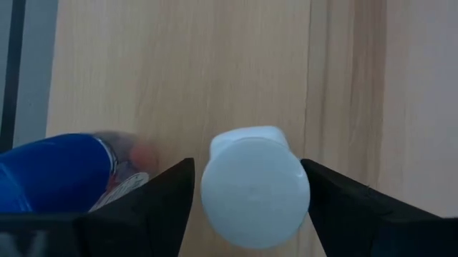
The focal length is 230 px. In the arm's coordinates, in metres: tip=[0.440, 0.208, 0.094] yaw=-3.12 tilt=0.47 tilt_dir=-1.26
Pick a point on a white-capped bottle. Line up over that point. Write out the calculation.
White-capped bottle: pixel (255, 187)
Where the gripper would land: (251, 170)
Offset right in the picture: about 0.003 m
Offset up in the picture: about -0.004 m
Picture right, in the arm's axes = (cos(yaw), sin(yaw)) = (cos(-3.12), sin(-3.12)) = (-1.000, -0.022)
Picture up, in the arm's axes = (-sin(yaw), cos(yaw)) = (0.022, -1.000)
Move = offset right * picture right + offset up * picture up = 0.003 * (-1.000, -0.022) + (-0.004) * (0.022, -1.000) = (-0.003, 0.004) m
New position = tip + move = (0.440, 0.208) + (-0.003, 0.004) = (0.437, 0.212) m
Length of the move = sqrt((-0.003)^2 + 0.004^2) = 0.005 m
Lined up to begin with (within 0.02 m)? 0.005 < 0.02, so yes
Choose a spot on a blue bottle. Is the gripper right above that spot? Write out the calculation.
Blue bottle: pixel (54, 171)
Where the gripper would land: (251, 170)
Offset right in the picture: about -0.072 m
Offset up in the picture: about 0.001 m
Picture right, in the arm's axes = (cos(yaw), sin(yaw)) = (cos(-3.12), sin(-3.12)) = (-1.000, -0.022)
Picture up, in the arm's axes = (-sin(yaw), cos(yaw)) = (0.022, -1.000)
Move = offset right * picture right + offset up * picture up = -0.072 * (-1.000, -0.022) + 0.001 * (0.022, -1.000) = (0.072, 0.001) m
New position = tip + move = (0.440, 0.208) + (0.072, 0.001) = (0.512, 0.209) m
Length of the move = sqrt(0.072^2 + 0.001^2) = 0.072 m
Lined up (within 0.02 m)? 0.072 >= 0.02, so no
